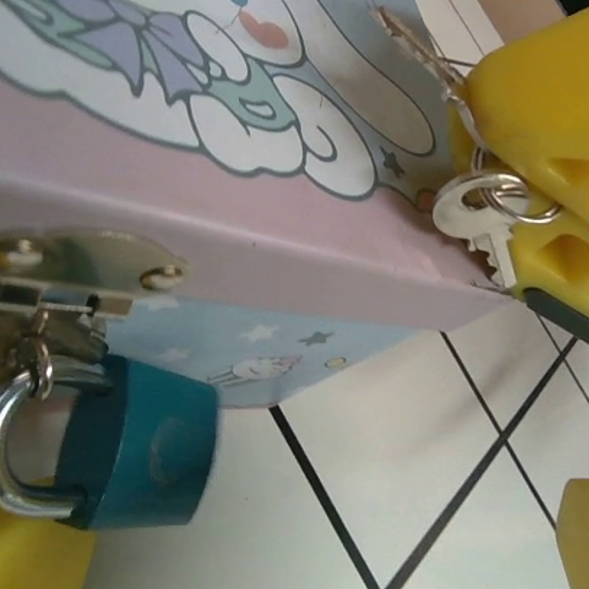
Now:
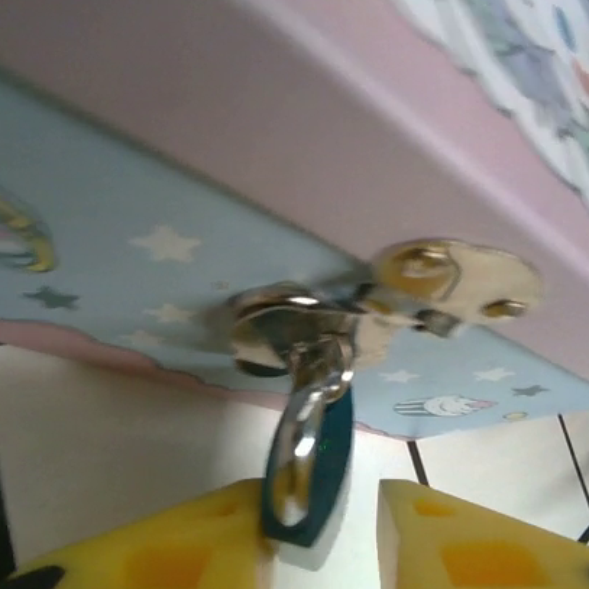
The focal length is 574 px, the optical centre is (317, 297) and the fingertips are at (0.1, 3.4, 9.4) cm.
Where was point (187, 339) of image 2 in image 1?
out of view
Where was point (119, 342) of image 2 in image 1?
out of view
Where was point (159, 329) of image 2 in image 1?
out of view
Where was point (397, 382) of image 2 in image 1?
[180, 359]
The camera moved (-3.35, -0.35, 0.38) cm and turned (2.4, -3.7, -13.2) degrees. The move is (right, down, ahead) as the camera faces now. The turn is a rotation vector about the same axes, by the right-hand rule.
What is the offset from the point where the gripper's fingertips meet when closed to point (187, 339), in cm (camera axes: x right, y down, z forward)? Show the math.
In image 1: out of view, so can't triangulate
Depth by eye: about 8.0 cm
Right of the camera = (x - centre x) * depth / focal length = (187 - 317) * 8.0 / 574 = -1.8 cm
Down from the camera = (y - centre y) * depth / focal length = (339 - 297) * 8.0 / 574 = 0.6 cm
From the fingertips = (right, down, depth) - fingertips = (-1.8, 0.6, 8.0) - (0.1, 3.4, 9.4) = (-1.9, -2.8, -1.4) cm
Between the fingers? no
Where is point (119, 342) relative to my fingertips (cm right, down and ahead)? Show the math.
In image 1: out of view, so can't triangulate
Depth by eye: about 8.3 cm
Right of the camera = (x - centre x) * depth / focal length = (119 - 317) * 8.3 / 574 = -2.9 cm
Down from the camera = (y - centre y) * depth / focal length = (342 - 297) * 8.3 / 574 = 0.7 cm
From the fingertips = (right, down, depth) - fingertips = (-2.9, 0.7, 8.3) - (0.1, 3.4, 9.4) = (-3.0, -2.7, -1.1) cm
Between the fingers? no
